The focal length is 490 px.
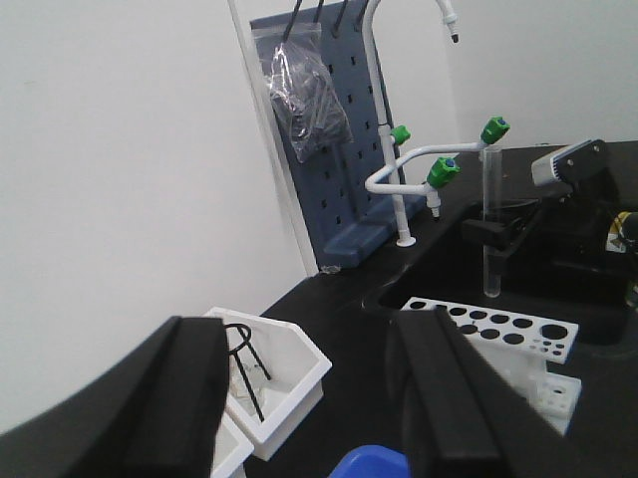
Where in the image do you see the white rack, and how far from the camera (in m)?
(498,327), 0.627 m

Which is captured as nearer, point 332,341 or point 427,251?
point 332,341

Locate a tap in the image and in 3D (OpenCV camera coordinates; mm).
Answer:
(442, 173), at (222, -79, 843)

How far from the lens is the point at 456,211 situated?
120.7 cm

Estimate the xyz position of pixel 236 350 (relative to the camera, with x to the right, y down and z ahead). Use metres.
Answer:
(-0.110, 0.190, 0.723)

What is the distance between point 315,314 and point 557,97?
1.026 m

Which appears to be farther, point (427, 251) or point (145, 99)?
point (427, 251)

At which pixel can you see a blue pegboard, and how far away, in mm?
(341, 181), 1128 mm

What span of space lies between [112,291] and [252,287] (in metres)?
0.298

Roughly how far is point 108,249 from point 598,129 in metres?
1.347

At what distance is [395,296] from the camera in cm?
97.7

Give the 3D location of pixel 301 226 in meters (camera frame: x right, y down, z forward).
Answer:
(-0.022, 0.014, 1.063)

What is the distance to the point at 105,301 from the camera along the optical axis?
76.4 cm

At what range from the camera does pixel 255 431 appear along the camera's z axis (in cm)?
61.0

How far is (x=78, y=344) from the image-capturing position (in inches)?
28.99

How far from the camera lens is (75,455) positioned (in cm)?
6.4

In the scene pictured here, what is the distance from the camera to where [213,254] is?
0.919 metres

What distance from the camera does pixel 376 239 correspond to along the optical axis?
109.6cm

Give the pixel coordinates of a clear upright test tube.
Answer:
(487, 213)

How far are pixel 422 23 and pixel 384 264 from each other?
80.5 centimetres

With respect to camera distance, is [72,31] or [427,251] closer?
[72,31]
